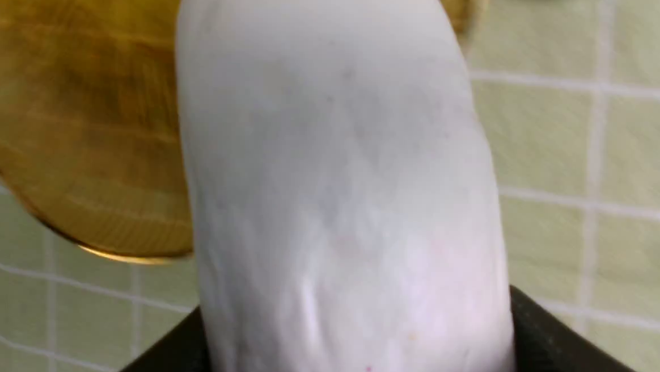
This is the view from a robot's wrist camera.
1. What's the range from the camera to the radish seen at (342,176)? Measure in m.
Around 0.076 meters.
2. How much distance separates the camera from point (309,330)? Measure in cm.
Around 7.4 centimeters.
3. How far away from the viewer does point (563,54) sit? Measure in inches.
Around 7.2 inches.
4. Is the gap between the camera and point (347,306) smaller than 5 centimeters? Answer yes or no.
No.
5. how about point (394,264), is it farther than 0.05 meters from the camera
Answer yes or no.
Yes.
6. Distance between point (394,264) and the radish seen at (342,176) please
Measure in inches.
Around 0.6 inches.
